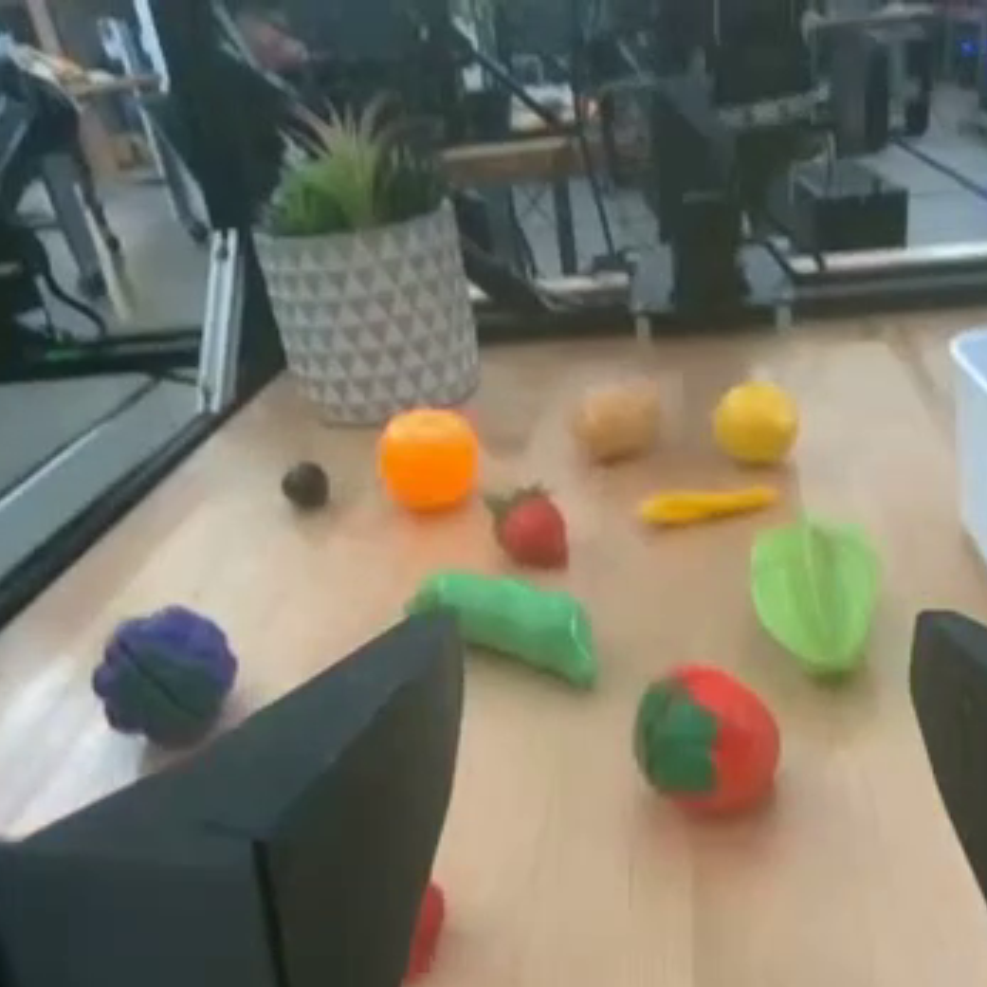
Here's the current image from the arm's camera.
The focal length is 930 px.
If the two vertical halves of the frame changed places, would the round fruit @ 758,411 be found to the right of the centre line?
(a) yes
(b) no
(b)
If the orange ball and the round fruit @ 758,411 were packed in a box in reverse order from how the photo shows them, which side would the orange ball be on, left or right?
(a) right
(b) left
(a)
